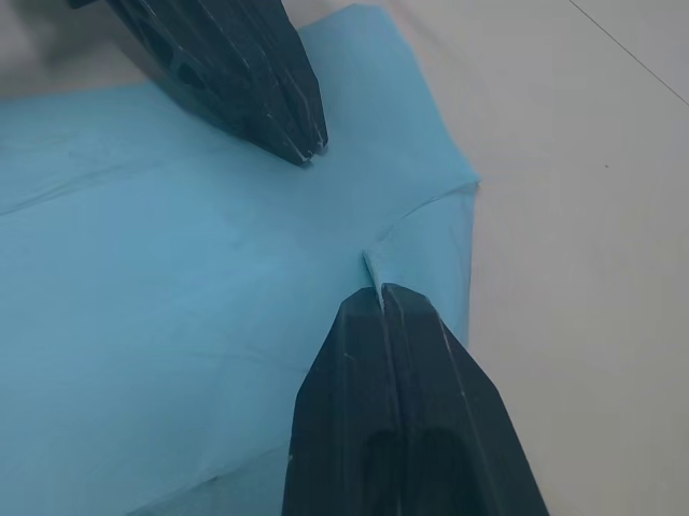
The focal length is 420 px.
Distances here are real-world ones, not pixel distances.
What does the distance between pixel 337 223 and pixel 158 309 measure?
0.153 feet

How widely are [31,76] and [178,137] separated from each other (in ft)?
0.145

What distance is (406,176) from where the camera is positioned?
11.9 cm

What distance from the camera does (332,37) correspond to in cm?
14.0

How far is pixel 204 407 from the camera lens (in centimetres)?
8.2

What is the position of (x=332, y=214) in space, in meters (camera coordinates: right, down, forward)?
(-0.003, -0.010, 0.110)

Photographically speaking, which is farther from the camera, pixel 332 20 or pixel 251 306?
pixel 332 20

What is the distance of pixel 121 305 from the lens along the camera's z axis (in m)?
0.088

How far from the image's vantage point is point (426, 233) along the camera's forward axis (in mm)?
111

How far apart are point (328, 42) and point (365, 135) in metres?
0.040

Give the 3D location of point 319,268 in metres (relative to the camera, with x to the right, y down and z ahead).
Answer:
(-0.006, 0.003, 0.101)

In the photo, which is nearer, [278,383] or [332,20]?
[278,383]

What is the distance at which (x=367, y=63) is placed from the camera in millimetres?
138

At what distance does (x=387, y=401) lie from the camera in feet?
0.198

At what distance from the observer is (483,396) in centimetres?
6.4

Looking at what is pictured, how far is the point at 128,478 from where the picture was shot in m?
0.075

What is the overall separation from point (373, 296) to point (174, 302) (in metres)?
0.042

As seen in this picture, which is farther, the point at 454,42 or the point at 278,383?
the point at 454,42

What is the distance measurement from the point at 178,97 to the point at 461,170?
84 millimetres

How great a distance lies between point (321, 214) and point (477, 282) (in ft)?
0.153

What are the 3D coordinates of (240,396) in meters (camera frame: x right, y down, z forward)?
(-0.021, 0.028, 0.084)
